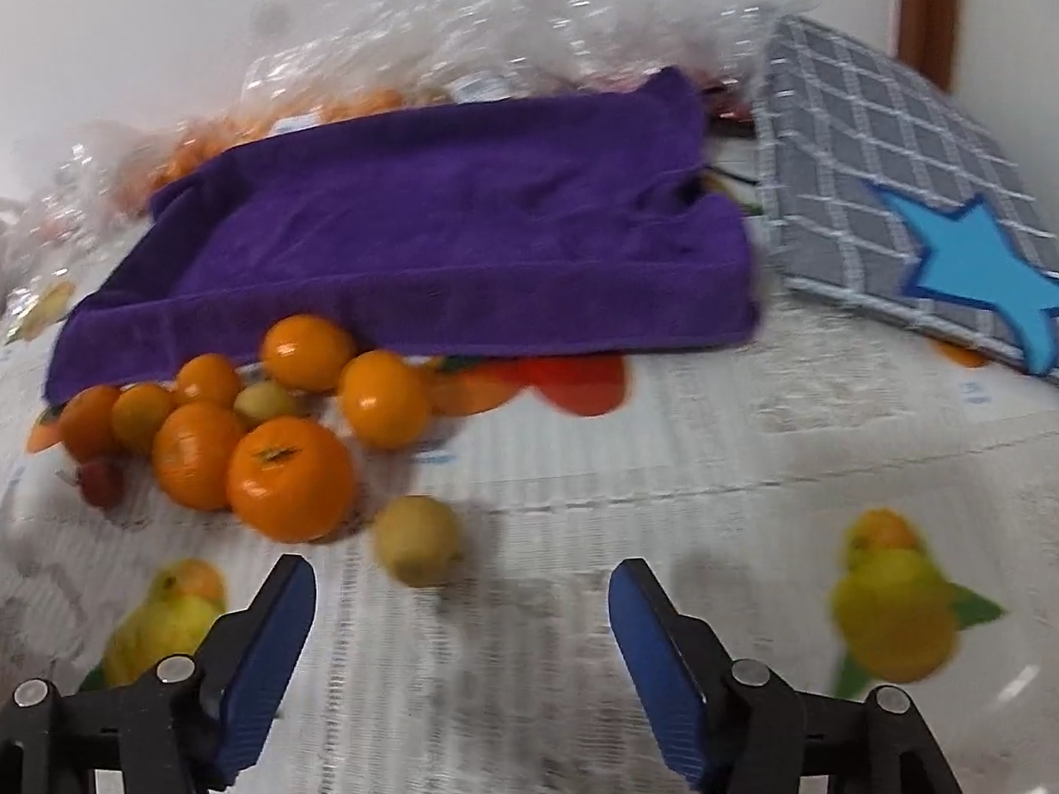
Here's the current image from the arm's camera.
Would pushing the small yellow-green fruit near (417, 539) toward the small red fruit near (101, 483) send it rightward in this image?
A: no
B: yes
A: no

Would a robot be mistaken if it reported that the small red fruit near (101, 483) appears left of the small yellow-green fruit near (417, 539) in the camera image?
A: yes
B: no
B: no

